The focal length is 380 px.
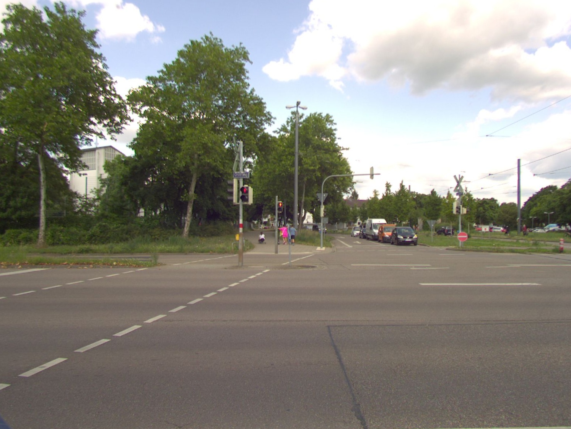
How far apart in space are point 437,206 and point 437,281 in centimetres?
5441

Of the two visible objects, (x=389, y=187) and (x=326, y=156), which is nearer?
(x=326, y=156)

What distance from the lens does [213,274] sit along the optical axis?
1133cm

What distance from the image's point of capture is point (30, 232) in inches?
1066

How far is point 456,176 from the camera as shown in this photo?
27.9 m

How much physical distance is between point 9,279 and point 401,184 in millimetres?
41409

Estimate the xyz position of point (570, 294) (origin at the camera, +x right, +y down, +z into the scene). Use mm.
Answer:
(5927, 1611, 7935)

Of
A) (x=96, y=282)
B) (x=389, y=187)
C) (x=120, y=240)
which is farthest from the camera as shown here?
(x=389, y=187)

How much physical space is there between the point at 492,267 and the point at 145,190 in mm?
31843

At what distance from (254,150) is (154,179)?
437 inches

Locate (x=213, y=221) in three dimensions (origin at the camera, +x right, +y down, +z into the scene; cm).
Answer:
(-789, 70, 4174)

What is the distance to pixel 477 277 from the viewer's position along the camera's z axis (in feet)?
35.0

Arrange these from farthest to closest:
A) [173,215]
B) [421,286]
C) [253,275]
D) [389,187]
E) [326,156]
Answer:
[389,187]
[326,156]
[173,215]
[253,275]
[421,286]

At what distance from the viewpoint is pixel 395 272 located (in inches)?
478

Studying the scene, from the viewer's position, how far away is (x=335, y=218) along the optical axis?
7925cm

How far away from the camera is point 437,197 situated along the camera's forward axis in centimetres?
6000

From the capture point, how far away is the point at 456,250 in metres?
24.6

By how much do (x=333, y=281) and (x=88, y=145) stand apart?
2440 cm

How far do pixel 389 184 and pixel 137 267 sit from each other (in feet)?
148

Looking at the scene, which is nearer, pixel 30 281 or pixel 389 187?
pixel 30 281

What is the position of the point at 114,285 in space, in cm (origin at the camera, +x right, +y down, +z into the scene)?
(-414, 168, 920)

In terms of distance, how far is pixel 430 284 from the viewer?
30.5 feet

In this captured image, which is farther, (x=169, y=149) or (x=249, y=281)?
(x=169, y=149)
